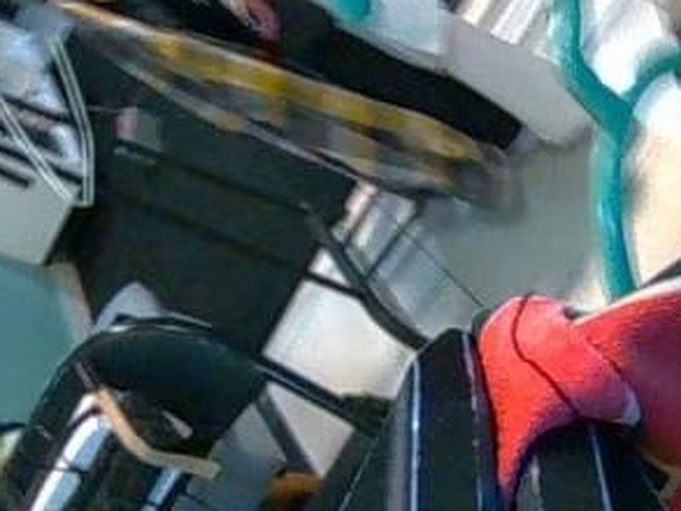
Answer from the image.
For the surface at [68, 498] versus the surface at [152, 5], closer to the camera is the surface at [68, 498].
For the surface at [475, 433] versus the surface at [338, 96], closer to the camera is the surface at [475, 433].
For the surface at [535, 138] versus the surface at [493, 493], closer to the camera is the surface at [493, 493].
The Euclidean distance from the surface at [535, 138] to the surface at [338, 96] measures 38.1 centimetres.
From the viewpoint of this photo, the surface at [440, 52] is 121.8 centimetres away.
